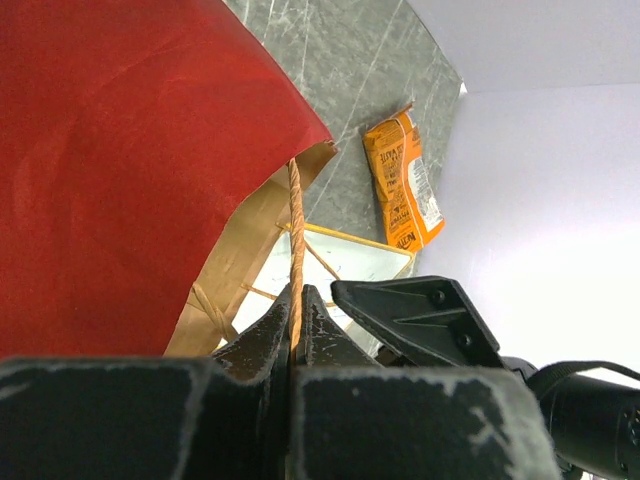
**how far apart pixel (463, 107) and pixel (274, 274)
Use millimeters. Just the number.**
798

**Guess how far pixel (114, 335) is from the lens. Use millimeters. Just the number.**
143

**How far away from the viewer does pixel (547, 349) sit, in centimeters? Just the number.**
80.4

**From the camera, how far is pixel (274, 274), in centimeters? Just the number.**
44.6

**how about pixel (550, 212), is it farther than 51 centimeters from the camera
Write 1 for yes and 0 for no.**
1

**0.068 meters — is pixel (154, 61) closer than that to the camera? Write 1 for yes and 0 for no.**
0

